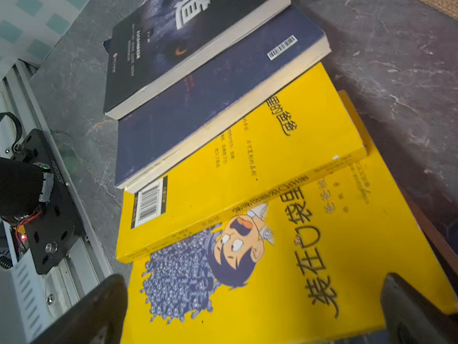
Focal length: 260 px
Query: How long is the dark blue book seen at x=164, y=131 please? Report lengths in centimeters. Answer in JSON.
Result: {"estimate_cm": 20.9}
